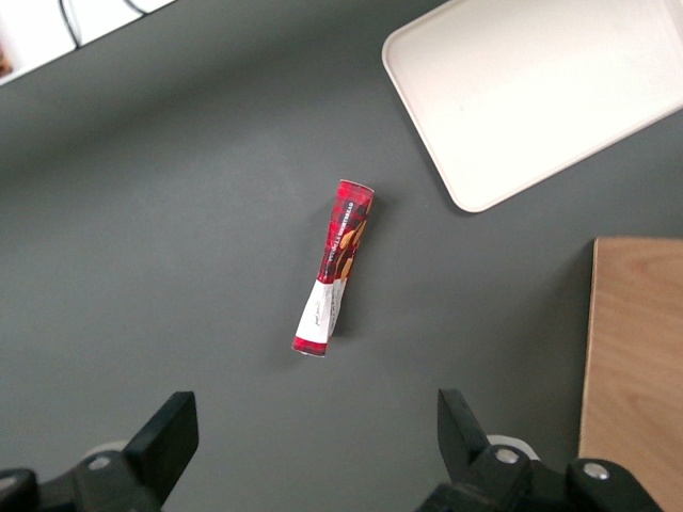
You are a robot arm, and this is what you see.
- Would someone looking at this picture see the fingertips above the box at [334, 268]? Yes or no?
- No.
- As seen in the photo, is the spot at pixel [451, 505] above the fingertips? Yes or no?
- No.
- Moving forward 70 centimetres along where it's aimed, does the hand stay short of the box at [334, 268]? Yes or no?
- No
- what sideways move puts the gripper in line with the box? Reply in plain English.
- It's 0.2 centimetres right.
